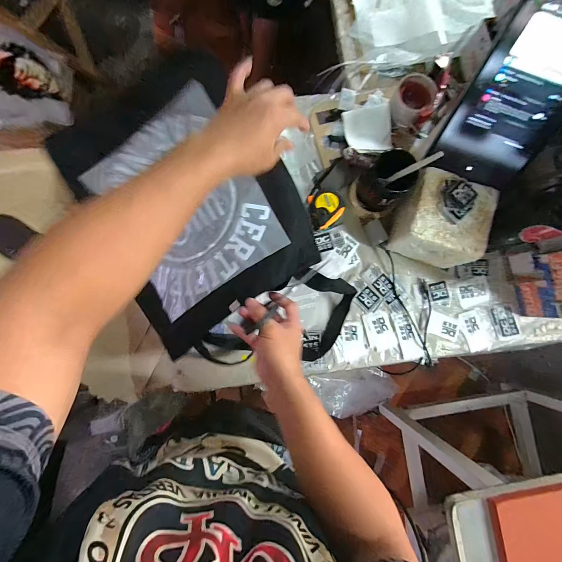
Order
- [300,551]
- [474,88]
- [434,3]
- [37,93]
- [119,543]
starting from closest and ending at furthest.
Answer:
[119,543] → [300,551] → [474,88] → [434,3] → [37,93]

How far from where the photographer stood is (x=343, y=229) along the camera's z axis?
59.0cm

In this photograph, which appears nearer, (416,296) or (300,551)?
(300,551)

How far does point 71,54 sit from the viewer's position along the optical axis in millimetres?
1272

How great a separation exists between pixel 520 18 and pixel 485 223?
0.904 feet

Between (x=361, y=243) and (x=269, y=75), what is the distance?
1.046 meters

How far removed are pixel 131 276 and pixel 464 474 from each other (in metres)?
0.884

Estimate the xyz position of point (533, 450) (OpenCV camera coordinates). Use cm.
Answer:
(98.1, 65.9, 108.7)

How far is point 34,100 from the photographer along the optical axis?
3.456 ft

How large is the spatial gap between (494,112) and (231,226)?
0.455m

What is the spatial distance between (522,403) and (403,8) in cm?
140.8

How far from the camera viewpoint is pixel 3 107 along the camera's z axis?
1074 mm

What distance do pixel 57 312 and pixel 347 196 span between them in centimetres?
53.3

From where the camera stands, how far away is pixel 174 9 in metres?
1.498

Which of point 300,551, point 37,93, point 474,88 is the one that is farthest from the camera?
point 37,93

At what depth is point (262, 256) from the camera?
45.4 centimetres

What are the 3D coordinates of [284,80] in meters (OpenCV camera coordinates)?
(0.017, -0.898, 1.253)

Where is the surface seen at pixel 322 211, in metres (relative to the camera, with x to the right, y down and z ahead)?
(0.084, -0.139, 0.562)

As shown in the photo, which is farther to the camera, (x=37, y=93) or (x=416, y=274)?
(x=37, y=93)

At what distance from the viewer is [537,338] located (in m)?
0.591

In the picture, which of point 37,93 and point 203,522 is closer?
point 203,522

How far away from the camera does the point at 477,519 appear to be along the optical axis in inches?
17.38

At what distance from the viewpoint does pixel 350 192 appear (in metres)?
0.591
